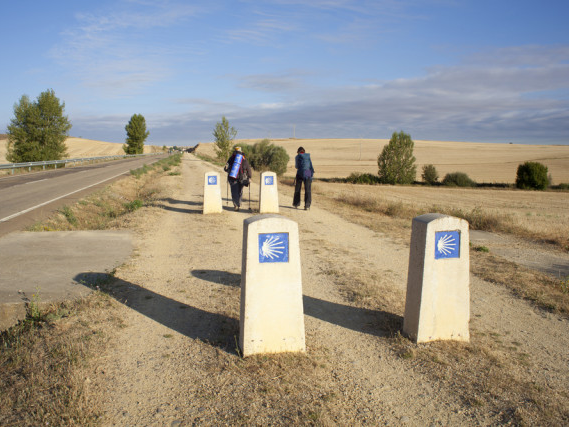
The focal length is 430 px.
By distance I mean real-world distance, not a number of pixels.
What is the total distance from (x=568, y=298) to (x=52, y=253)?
8.04m

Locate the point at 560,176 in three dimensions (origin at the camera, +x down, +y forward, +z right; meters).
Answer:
(-5.27, 62.92, 39.31)

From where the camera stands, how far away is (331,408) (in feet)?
10.9

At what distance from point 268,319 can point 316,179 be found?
5309 cm

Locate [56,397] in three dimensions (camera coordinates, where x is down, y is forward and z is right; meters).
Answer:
(1.40, 3.26, -1.74)

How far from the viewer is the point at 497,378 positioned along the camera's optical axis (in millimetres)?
3838

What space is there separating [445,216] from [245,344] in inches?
92.6

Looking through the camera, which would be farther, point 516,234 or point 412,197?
point 412,197

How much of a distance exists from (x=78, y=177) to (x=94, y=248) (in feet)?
73.4

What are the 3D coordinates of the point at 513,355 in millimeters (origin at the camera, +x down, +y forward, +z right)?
(1400, 4339, 2256)

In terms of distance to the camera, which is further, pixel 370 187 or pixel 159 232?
pixel 370 187

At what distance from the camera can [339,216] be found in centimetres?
1360

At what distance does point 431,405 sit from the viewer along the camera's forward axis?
3446 millimetres

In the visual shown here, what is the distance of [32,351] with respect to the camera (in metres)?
3.97

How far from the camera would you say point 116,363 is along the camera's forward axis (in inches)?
155

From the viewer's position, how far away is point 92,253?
24.8 feet

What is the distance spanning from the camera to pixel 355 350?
4348 mm

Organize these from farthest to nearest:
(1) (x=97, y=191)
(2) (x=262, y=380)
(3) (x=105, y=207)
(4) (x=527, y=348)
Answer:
(1) (x=97, y=191) → (3) (x=105, y=207) → (4) (x=527, y=348) → (2) (x=262, y=380)

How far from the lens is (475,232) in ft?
37.8

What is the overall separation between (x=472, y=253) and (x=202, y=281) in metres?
5.57

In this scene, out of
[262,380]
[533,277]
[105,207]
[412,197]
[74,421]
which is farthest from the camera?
[412,197]

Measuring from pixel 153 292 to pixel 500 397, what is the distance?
422 cm

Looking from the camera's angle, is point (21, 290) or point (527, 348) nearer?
point (527, 348)
